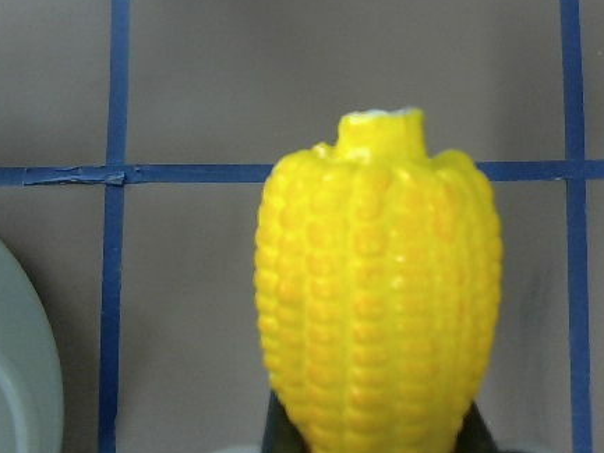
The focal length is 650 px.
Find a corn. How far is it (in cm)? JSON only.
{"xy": [380, 247], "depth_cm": 12.4}
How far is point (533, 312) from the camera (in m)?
0.33
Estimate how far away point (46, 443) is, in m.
0.28
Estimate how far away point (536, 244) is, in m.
0.33
